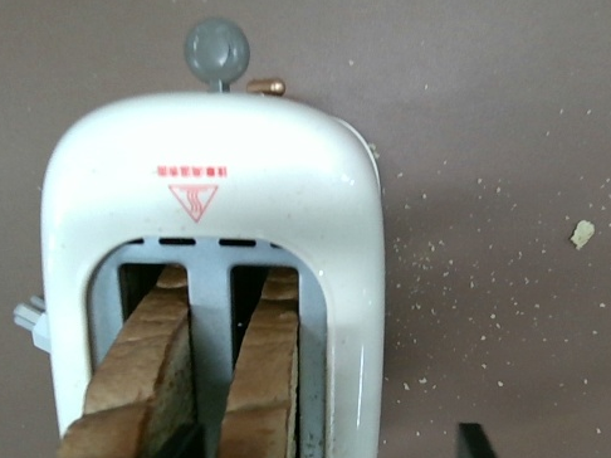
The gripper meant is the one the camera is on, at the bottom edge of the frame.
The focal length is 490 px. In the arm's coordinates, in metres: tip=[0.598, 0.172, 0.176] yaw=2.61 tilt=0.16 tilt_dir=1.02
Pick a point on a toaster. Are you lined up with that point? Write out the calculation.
Toaster: at (209, 199)
Spot straight below the gripper: (335, 407)
Gap right in the image ≈ -0.041 m
Gap up in the image ≈ 0.079 m
Image right, in the arm's axes = (cos(yaw), sin(yaw)) = (cos(2.61), sin(2.61)) = (-0.862, 0.507)
Image up, in the arm's axes = (-sin(yaw), cos(yaw)) = (-0.507, -0.862)
Move = gap right * image right + gap up * image up = -0.041 * (-0.862, 0.507) + 0.079 * (-0.507, -0.862) = (-0.005, -0.089) m
New position = tip + move = (0.598, 0.172) + (-0.005, -0.089) = (0.593, 0.083) m
Distance to move = sqrt((-0.005)^2 + (-0.089)^2) = 0.089 m
Lined up (within 0.02 m)? 0.089 >= 0.02, so no
